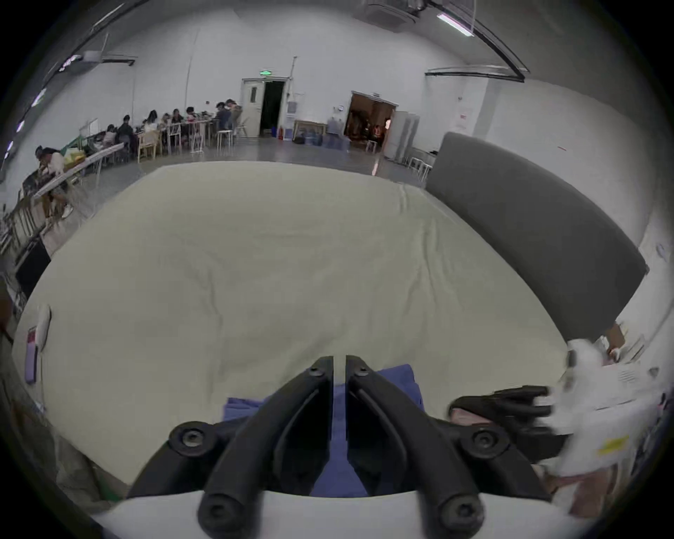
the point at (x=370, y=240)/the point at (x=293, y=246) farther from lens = the point at (x=370, y=240)
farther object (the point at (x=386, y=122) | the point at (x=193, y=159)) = the point at (x=386, y=122)
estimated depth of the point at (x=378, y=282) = 463 mm
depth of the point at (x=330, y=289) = 414 mm
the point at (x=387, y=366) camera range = 308 mm
